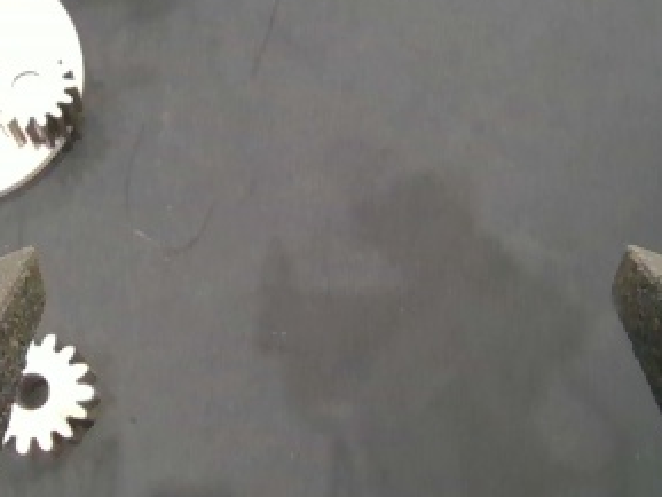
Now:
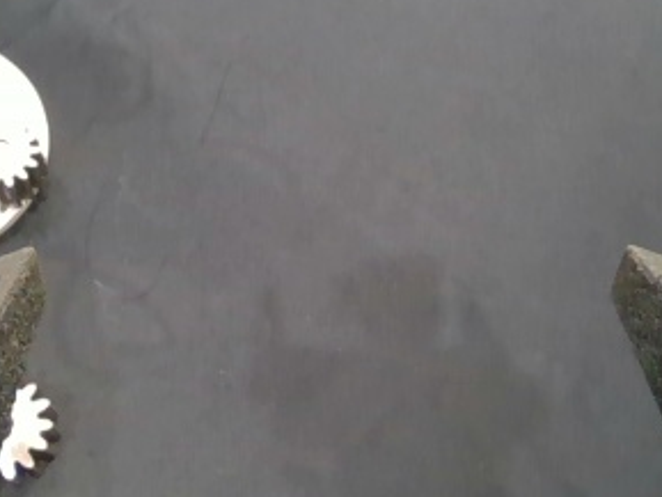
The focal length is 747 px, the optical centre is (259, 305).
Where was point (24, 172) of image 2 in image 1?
[57, 109]
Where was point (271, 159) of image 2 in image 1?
[329, 94]
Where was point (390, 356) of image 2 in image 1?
[458, 317]
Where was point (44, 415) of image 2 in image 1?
[83, 380]
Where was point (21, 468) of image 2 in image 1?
[59, 437]
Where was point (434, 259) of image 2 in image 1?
[508, 210]
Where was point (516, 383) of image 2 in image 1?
[595, 349]
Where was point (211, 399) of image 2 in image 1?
[262, 362]
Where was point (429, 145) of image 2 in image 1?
[506, 80]
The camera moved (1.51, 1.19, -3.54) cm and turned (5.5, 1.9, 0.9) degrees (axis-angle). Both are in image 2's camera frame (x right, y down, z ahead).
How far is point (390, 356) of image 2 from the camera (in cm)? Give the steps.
In image 1: (458, 317)
Lens distortion: small
With the camera's turn undone = (458, 317) rotated by (-5.5, -1.9, -0.9) degrees = (434, 386)
Parallax in x = 434 − 390 = 44 px
Pixels from centre = 434 − 259 = 175 px
Depth = (focal length × move right − pixels from centre × move ahead) / parallax = (747 × 1.51 − 175 × (-3.54)) / 44 = (1127.97 − (-619.5)) / 44 = 1747.47 / 44 = 39.7 cm
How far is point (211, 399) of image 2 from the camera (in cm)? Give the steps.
In image 1: (262, 362)
Lens distortion: small
With the camera's turn undone = (262, 362) rotated by (-5.5, -1.9, -0.9) degrees = (239, 435)
Parallax in y = 435 − 399 = 36 px
Pixels from centre = 435 − 305 = 130 px
Depth = (focal length × move down − pixels from centre × move ahead) / parallax = (747 × 1.19 − 130 × (-3.54)) / 36 = (888.93 − (-460.2)) / 36 = 1349.13 / 36 = 37.5 cm
